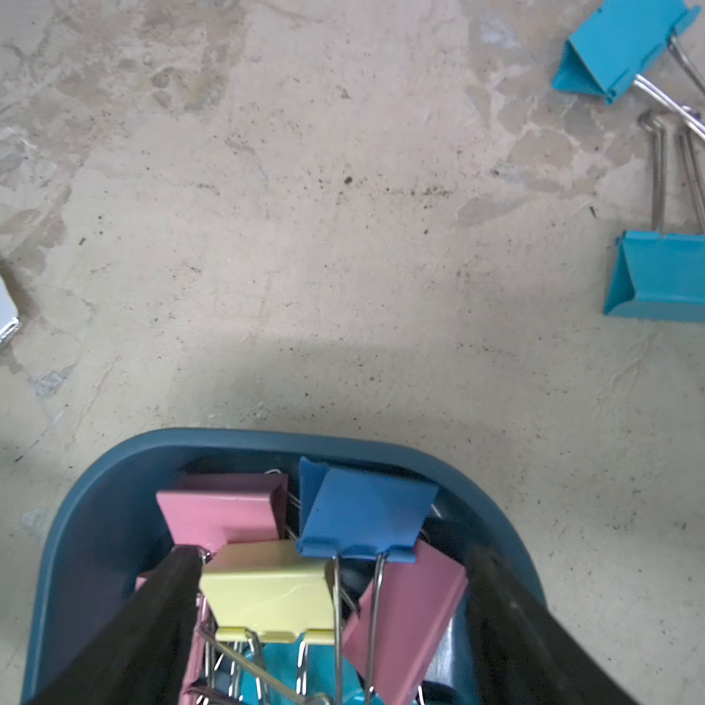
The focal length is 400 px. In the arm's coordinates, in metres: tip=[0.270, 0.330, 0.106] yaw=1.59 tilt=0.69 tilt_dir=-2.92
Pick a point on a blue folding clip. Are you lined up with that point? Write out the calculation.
Blue folding clip: at (365, 513)
Going straight down, the gripper lands at: (356, 527)
Gap right in the picture ≈ 0.003 m
Gap up in the picture ≈ 0.005 m
Picture right, in the arm's axes = (cos(yaw), sin(yaw)) = (cos(1.59), sin(1.59)) = (-0.019, 1.000)
Picture up, in the arm's axes = (-sin(yaw), cos(yaw)) = (-1.000, -0.019)
Move = gap right * picture right + gap up * picture up = 0.003 * (-0.019, 1.000) + 0.005 * (-1.000, -0.019) = (-0.005, 0.003) m
Target = tip + move = (0.270, 0.330) + (-0.005, 0.003) = (0.265, 0.333) m
Distance to move = sqrt((-0.005)^2 + 0.003^2) = 0.006 m
Lined up (within 0.02 m)? 0.006 < 0.02, so yes
